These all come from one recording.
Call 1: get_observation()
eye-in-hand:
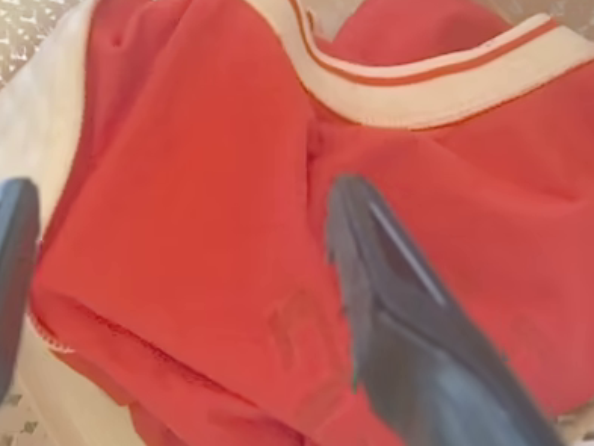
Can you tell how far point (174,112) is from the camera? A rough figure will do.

22 cm.

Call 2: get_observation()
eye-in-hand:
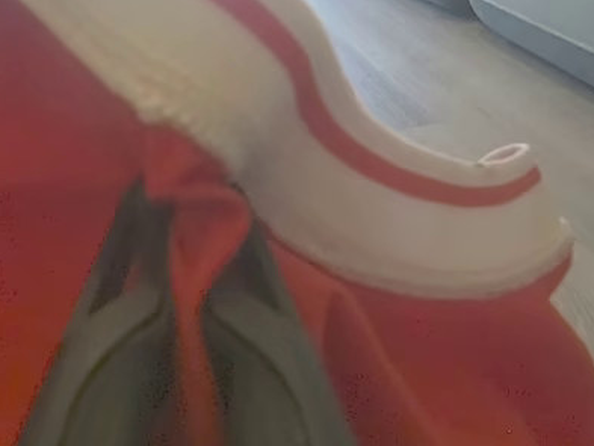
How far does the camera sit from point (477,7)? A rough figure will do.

167 cm.

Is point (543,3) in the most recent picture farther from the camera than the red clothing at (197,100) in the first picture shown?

Yes.

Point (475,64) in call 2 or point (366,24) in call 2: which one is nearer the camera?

Point (475,64) in call 2.

